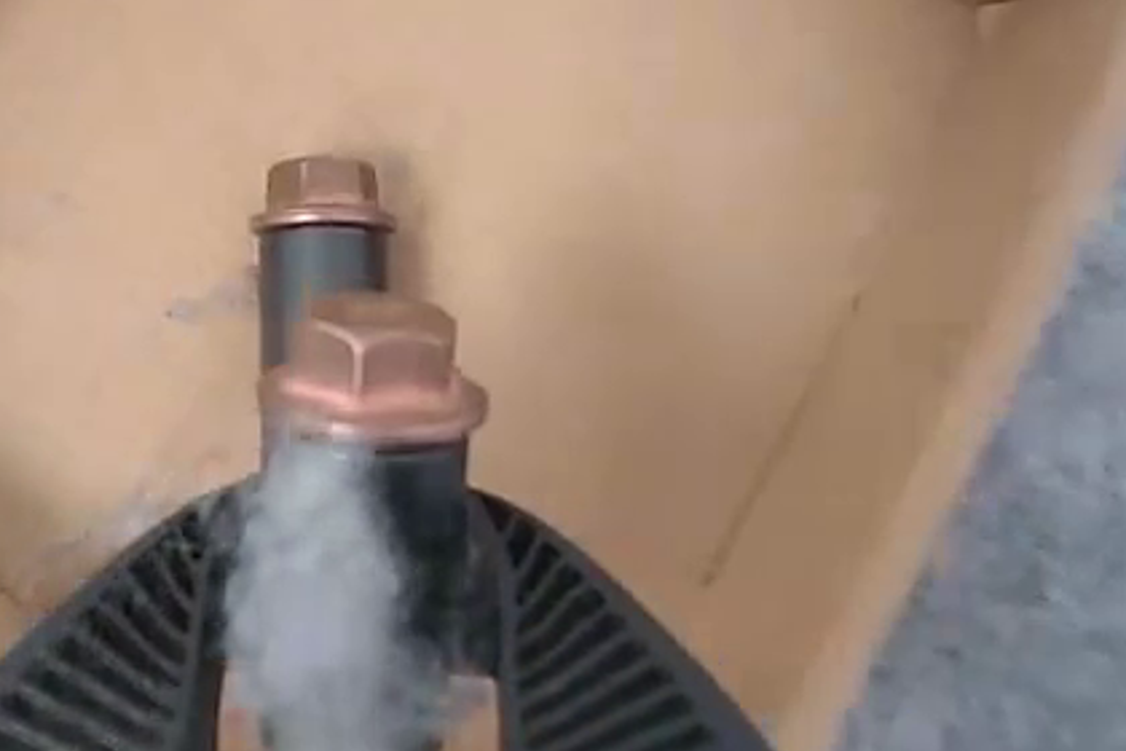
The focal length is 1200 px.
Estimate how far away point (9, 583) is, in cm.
18.7
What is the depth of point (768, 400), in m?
0.201
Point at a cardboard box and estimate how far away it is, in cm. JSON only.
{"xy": [735, 46], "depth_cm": 20.8}
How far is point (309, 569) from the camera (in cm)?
11.0
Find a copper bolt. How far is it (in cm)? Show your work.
Position in the image: (306, 189)
Endpoints: (266, 193), (378, 191)
Span in the image = sqrt((378 - 266)^2 + (193 - 191)^2) = 112 px
True span: about 1.7 cm
Depth = focal length * true span / span in the image = 1200 * 1.7 / 112 = 18.2 cm
